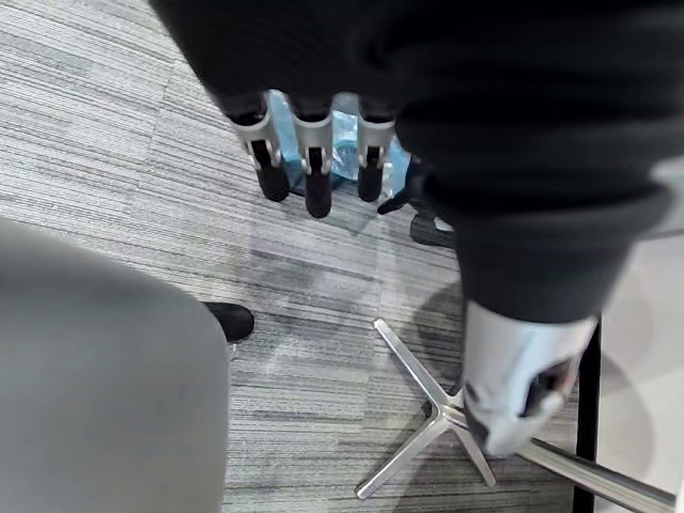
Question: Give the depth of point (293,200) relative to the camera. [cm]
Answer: It's roughly 62.8 centimeters from the lens.

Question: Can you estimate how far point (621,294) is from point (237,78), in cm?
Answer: It's about 104.3 centimeters.

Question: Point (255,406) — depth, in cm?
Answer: It's roughly 56.4 centimeters from the lens.

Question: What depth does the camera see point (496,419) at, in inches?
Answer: Estimated at 3.0 inches.

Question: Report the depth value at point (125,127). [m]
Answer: Roughly 0.530 meters.

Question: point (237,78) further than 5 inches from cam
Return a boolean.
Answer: False

